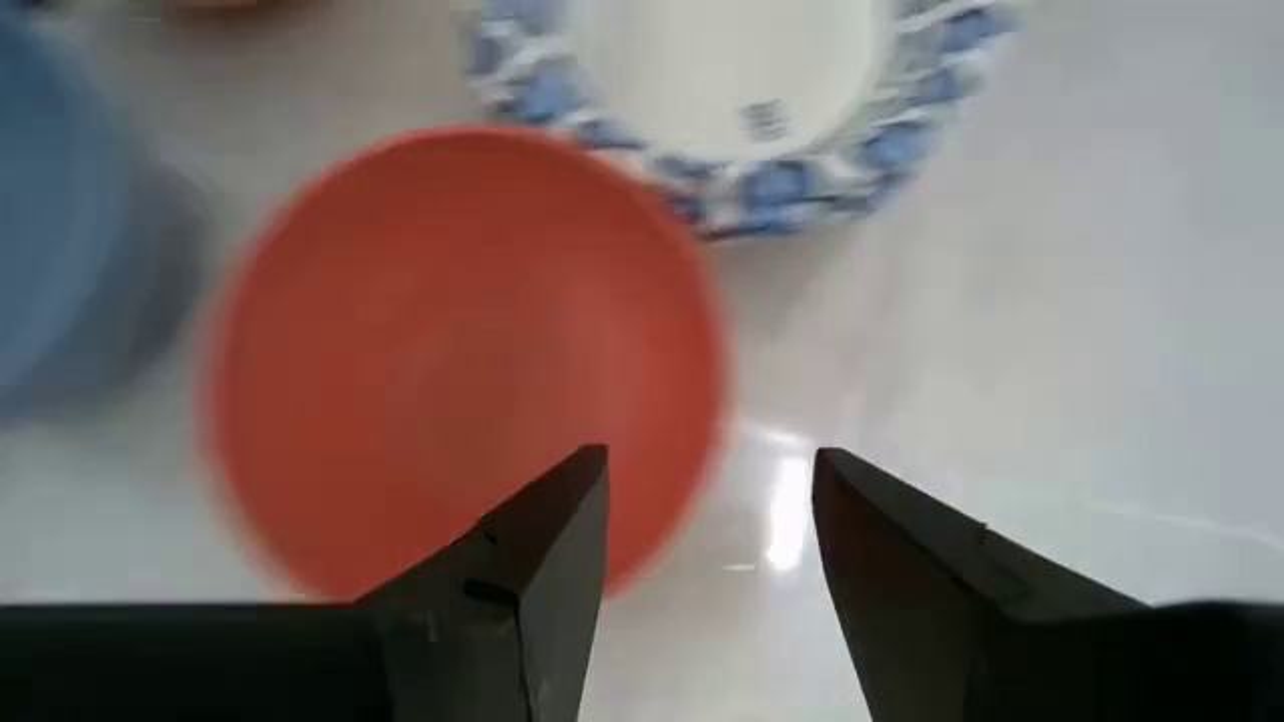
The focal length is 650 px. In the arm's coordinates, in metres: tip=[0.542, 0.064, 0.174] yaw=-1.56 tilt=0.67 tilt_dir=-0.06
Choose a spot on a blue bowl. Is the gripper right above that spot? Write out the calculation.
Blue bowl: at (87, 253)
Spot straight below the gripper: (665, 521)
Error right in the picture ~ -0.170 m
Error up in the picture ~ 0.072 m
Picture right, in the arm's axes = (cos(yaw), sin(yaw)) = (cos(-1.56), sin(-1.56)) = (0.011, -1.000)
Picture up, in the arm's axes = (-sin(yaw), cos(yaw)) = (1.000, 0.011)
Move = error right * picture right + error up * picture up = -0.170 * (0.011, -1.000) + 0.072 * (1.000, 0.011) = (0.070, 0.171) m
Target = tip + move = (0.542, 0.064) + (0.070, 0.171) = (0.612, 0.235) m
Length of the move = sqrt(0.070**2 + 0.171**2) = 0.185 m
Lined up (within 0.02 m)? 0.185 >= 0.02, so no
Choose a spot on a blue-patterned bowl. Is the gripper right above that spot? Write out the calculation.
Blue-patterned bowl: at (747, 193)
Spot straight below the gripper: (665, 521)
Error right in the picture ~ 0.027 m
Error up in the picture ~ 0.109 m
Picture right, in the arm's axes = (cos(yaw), sin(yaw)) = (cos(-1.56), sin(-1.56)) = (0.011, -1.000)
Picture up, in the arm's axes = (-sin(yaw), cos(yaw)) = (1.000, 0.011)
Move = error right * picture right + error up * picture up = 0.027 * (0.011, -1.000) + 0.109 * (1.000, 0.011) = (0.109, -0.026) m
Target = tip + move = (0.542, 0.064) + (0.109, -0.026) = (0.651, 0.038) m
Length of the move = sqrt(0.109**2 + (-0.026)**2) = 0.112 m
Lined up (within 0.02 m)? 0.112 >= 0.02, so no
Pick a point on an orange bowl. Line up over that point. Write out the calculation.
Orange bowl: at (470, 329)
Spot straight below the gripper: (665, 521)
Error right in the picture ~ -0.076 m
Error up in the picture ~ 0.078 m
Picture right, in the arm's axes = (cos(yaw), sin(yaw)) = (cos(-1.56), sin(-1.56)) = (0.011, -1.000)
Picture up, in the arm's axes = (-sin(yaw), cos(yaw)) = (1.000, 0.011)
Move = error right * picture right + error up * picture up = -0.076 * (0.011, -1.000) + 0.078 * (1.000, 0.011) = (0.077, 0.077) m
Target = tip + move = (0.542, 0.064) + (0.077, 0.077) = (0.619, 0.141) m
Length of the move = sqrt(0.077**2 + 0.077**2) = 0.109 m
Lined up before the move (within 0.02 m)? 0.109 >= 0.02, so no
